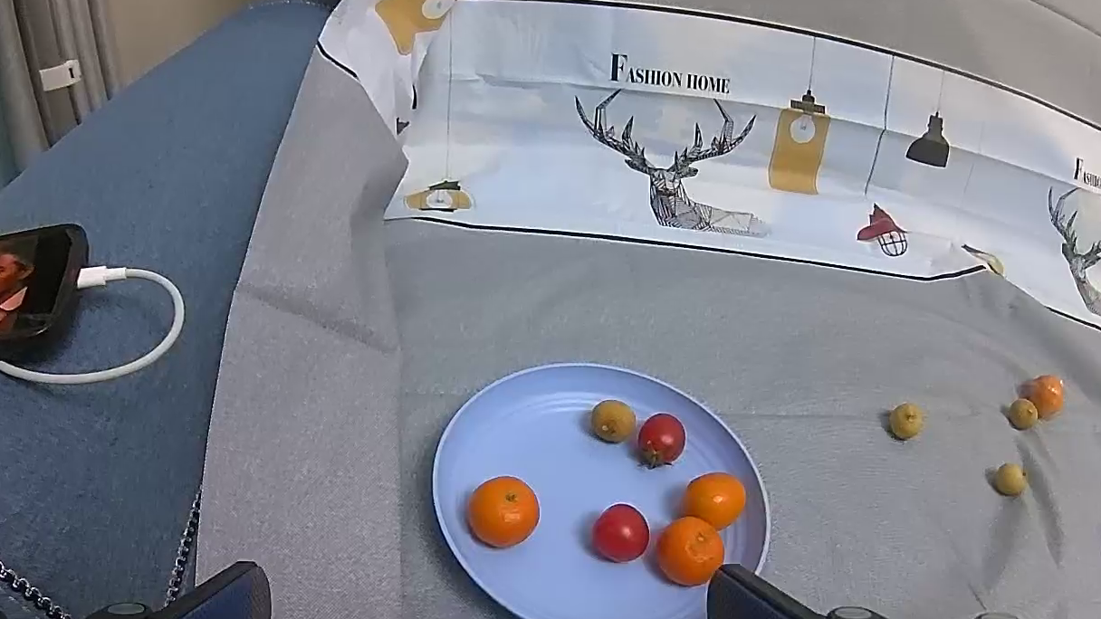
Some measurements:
I need to know whether the orange near x=504, y=506 is too wide for fingers that open to 0.9 inches. Is it? Answer yes or no.
=> Yes
Relative to the orange near x=504, y=506, where is the blue plate near x=524, y=424 along the camera's left/right, up/down and forward/back axes? I need it in inches.
=> Right 0.5 inches, up 1.6 inches, forward 2.7 inches
